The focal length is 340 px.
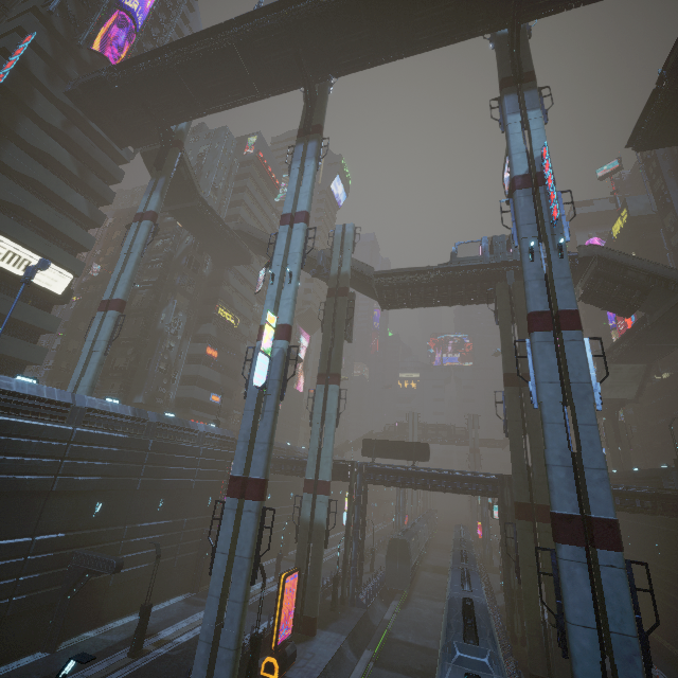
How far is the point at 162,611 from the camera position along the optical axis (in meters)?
25.4

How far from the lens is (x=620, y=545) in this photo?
41.5 ft

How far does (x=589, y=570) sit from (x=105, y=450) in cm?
2731

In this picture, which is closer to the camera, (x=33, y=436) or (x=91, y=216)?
(x=33, y=436)

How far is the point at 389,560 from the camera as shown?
36844 mm

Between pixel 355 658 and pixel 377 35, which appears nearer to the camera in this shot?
pixel 355 658

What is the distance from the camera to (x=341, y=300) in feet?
110

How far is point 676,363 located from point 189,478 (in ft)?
204

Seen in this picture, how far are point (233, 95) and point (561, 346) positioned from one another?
33024 millimetres

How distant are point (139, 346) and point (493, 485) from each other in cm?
4059

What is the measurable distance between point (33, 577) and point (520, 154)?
37323mm

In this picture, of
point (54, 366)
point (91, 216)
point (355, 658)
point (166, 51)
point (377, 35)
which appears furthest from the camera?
point (54, 366)

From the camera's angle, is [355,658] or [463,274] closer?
[355,658]

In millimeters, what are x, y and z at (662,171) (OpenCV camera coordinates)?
(42364, -21979, 44375)

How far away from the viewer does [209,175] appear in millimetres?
51000

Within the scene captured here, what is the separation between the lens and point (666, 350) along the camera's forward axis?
35906 millimetres

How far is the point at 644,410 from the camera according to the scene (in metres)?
51.9

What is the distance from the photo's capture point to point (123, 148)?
36.0 meters

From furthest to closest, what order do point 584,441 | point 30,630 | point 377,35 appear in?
point 377,35 > point 30,630 > point 584,441

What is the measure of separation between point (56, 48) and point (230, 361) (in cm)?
3772

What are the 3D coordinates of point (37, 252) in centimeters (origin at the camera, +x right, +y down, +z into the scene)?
(-2592, -743, 2916)

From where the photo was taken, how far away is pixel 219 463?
111 feet

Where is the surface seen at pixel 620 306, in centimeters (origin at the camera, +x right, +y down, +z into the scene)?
(2384, -274, 2873)
